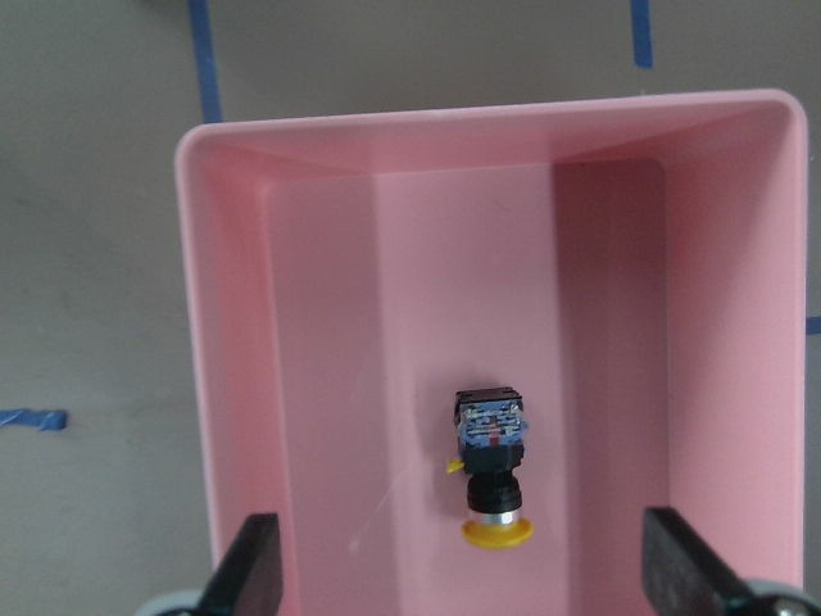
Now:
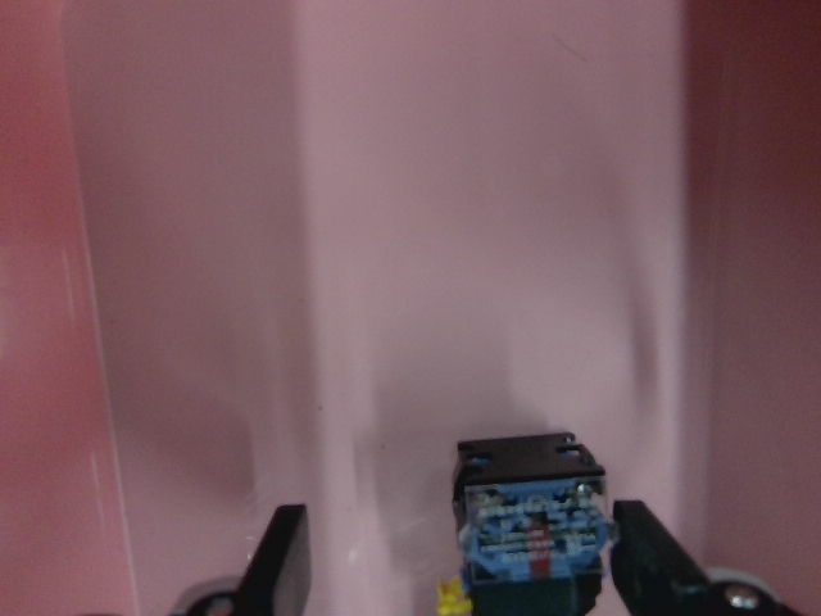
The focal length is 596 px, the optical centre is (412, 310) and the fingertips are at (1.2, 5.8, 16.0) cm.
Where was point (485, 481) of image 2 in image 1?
[469, 402]
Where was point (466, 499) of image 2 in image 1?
[460, 412]
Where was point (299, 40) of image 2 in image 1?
[379, 208]
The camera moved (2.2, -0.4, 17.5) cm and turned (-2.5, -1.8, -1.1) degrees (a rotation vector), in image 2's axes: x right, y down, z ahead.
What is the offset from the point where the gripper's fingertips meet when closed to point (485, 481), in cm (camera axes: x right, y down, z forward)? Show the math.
In image 1: (469, 402)
Lens distortion: small
Corrected for the turn = (469, 402) rotated by (2.5, 1.8, 1.1) degrees = (486, 377)
Shift in y = 377 − 481 = -104 px
Pixels from centre = 377 − 310 = 67 px
Depth = (focal length × move down − pixels from centre × move ahead) ÷ shift = (596 × (-0.4) − 67 × 17.5) ÷ (-104) = (-238.4 − 1172.5) ÷ (-104) = -1410.9 ÷ (-104) = 13.6 cm
Right of the camera = (x − centre x) × depth ÷ focal length = (485 − 412) × 13.6 ÷ 596 = 1.7 cm
Down from the camera = (y − centre y) × depth ÷ focal length = (481 − 310) × 13.6 ÷ 596 = 3.9 cm
Offset = (right, down, depth) − fingertips = (1.7, 3.9, 13.6) − (1.2, 5.8, 16.0) = (0.5, -1.9, -2.4) cm
Is that point where the fingertips would close? no
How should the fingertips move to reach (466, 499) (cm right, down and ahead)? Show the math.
In image 1: (460, 412)
Lens distortion: small
Corrected for the turn = (460, 412) rotated by (2.5, 1.8, 1.1) degrees = (477, 387)
Shift in y = 387 − 499 = -112 px
Pixels from centre = 387 − 310 = 77 px
Depth = (focal length × move down − pixels from centre × move ahead) ÷ shift = (596 × (-0.4) − 77 × 17.5) ÷ (-112) = (-238.4 − 1347.5) ÷ (-112) = -1585.9 ÷ (-112) = 14.2 cm
Right of the camera = (x − centre x) × depth ÷ focal length = (466 − 412) × 14.2 ÷ 596 = 1.3 cm
Down from the camera = (y − centre y) × depth ÷ focal length = (499 − 310) × 14.2 ÷ 596 = 4.5 cm
Offset = (right, down, depth) − fingertips = (1.3, 4.5, 14.2) − (1.2, 5.8, 16.0) = (0.1, -1.3, -1.8) cm
Is that point where the fingertips would close? maybe
